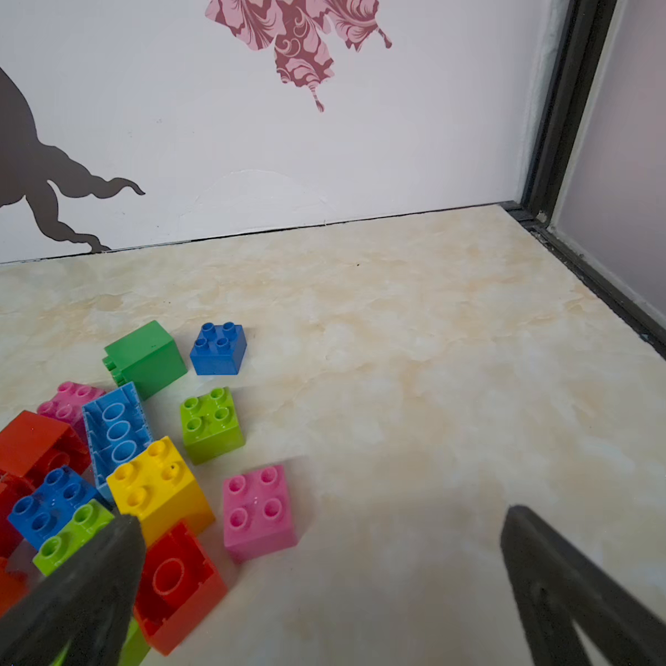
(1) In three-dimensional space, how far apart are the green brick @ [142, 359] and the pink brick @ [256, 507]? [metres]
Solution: Approx. 0.128 metres
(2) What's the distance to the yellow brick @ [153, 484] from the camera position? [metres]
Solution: Approx. 0.179 metres
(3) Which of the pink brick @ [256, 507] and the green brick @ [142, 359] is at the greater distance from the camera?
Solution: The green brick
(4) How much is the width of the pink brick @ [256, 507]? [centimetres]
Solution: Approx. 3.2 centimetres
